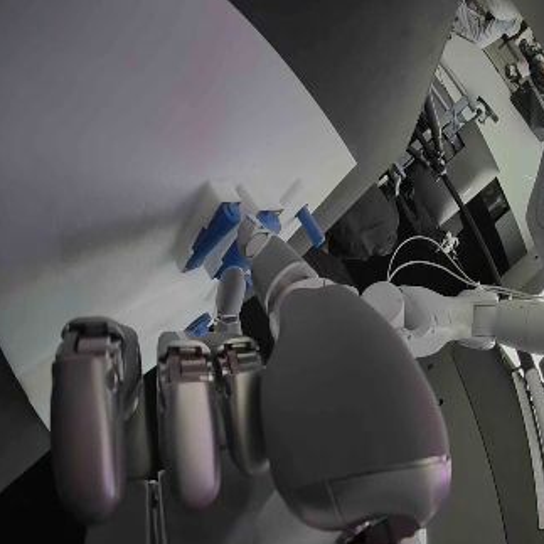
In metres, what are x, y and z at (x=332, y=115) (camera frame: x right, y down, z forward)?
(0.049, -0.104, 0.169)

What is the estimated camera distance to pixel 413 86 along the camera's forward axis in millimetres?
230

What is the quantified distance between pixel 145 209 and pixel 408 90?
31.1 cm

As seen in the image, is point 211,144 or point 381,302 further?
point 381,302

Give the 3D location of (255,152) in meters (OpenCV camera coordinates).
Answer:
(-0.010, -0.059, 0.133)

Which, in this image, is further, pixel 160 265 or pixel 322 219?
pixel 322 219

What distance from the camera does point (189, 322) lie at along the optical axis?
12.22 inches

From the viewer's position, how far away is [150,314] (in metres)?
0.185

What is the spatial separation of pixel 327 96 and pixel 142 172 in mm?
127

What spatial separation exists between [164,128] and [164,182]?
0.025 metres

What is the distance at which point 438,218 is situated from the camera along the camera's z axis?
1.422m

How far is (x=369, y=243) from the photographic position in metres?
1.507

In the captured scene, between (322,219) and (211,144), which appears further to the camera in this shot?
(322,219)

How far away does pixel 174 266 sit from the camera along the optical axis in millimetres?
163

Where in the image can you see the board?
(78, 157)

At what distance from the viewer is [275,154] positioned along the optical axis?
151 mm

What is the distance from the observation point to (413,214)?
2.363 meters

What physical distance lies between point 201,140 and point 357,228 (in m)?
1.510
